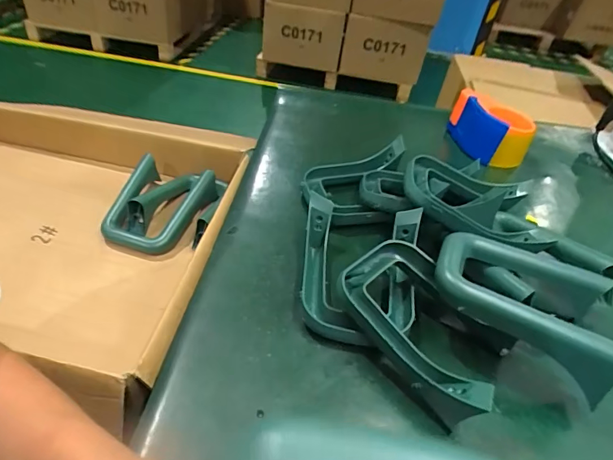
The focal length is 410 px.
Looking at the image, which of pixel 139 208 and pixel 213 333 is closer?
pixel 213 333

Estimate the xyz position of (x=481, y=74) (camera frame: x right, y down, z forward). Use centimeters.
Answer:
(46.6, -41.6, 113.2)

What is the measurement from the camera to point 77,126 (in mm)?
650

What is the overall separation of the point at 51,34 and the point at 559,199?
8.711 feet

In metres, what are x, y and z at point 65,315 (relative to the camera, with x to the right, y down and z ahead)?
(-0.287, 0.102, 0.476)

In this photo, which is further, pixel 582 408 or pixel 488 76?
pixel 488 76

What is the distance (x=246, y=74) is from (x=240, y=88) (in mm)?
322

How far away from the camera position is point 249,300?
1.399ft

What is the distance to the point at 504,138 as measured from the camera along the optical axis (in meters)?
0.652

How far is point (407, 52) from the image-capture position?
2.463 meters

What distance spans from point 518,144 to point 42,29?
2.655 m

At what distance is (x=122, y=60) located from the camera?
7.150 ft

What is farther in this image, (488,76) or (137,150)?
(488,76)

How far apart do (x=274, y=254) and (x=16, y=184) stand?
441 mm

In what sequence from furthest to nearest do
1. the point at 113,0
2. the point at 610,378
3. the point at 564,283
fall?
1. the point at 113,0
2. the point at 564,283
3. the point at 610,378

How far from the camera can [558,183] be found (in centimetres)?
67.5

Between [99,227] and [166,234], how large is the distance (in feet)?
0.315

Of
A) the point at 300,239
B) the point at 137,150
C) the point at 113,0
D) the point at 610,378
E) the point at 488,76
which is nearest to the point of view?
the point at 610,378

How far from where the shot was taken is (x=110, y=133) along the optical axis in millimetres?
648

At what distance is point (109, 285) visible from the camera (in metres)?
0.505

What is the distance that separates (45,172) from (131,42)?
201.8 centimetres

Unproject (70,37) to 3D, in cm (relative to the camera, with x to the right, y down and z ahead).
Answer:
(-130.6, -106.6, 222.0)

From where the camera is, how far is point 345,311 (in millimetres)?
398
